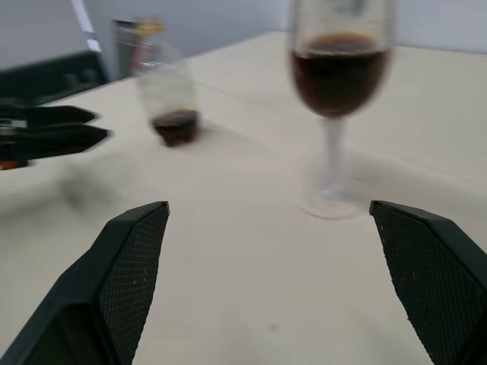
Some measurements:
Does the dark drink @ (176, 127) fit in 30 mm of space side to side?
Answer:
No
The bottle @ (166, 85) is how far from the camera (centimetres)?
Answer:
36.0 cm
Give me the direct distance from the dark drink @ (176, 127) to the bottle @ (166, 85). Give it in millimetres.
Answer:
54 mm
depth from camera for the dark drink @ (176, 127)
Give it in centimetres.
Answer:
38.9 cm
